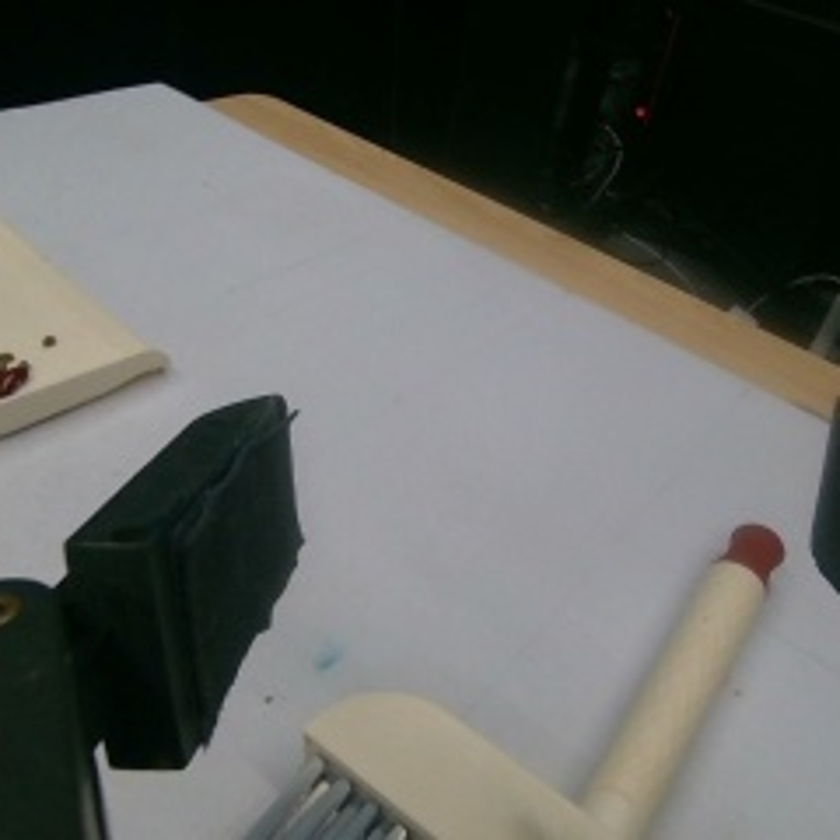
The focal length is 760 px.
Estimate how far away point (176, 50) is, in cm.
132.5
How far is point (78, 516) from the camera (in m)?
0.275
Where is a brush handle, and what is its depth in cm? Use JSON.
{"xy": [628, 785], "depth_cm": 21.7}
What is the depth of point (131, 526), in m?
0.066
